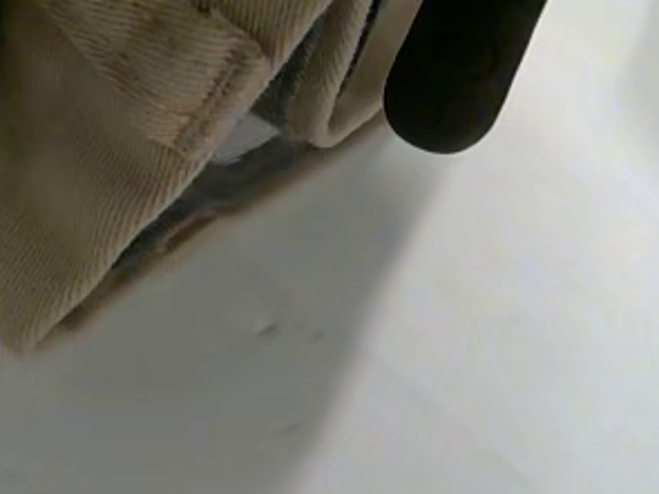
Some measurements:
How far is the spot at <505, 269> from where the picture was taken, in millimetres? Its depth is about 180 mm.
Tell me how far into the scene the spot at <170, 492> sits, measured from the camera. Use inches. The spot at <170, 492> sits about 4.4 in away.
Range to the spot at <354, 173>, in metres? The depth is 0.175 m.
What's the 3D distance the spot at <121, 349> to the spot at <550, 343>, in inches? ~3.4 in
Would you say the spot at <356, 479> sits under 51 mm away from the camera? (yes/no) No.
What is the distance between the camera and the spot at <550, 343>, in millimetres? It's roughly 172 mm from the lens.
